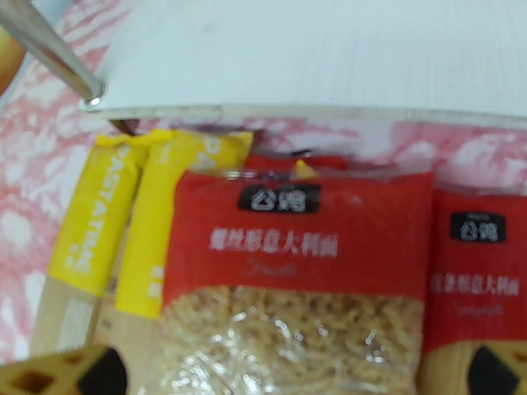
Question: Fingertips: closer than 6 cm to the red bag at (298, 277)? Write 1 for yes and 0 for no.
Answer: 0

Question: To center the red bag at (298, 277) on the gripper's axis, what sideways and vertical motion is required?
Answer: left 0.2 cm, down 6.0 cm

